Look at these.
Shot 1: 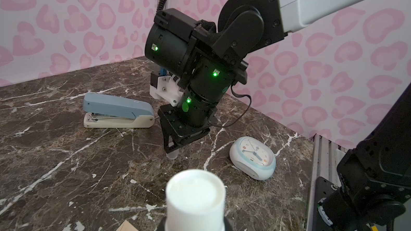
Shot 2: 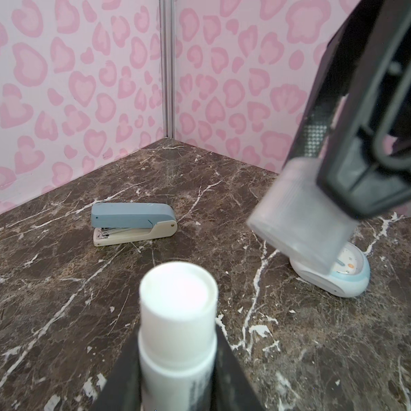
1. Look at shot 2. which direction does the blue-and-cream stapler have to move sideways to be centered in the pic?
right
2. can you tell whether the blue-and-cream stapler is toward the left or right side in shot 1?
left
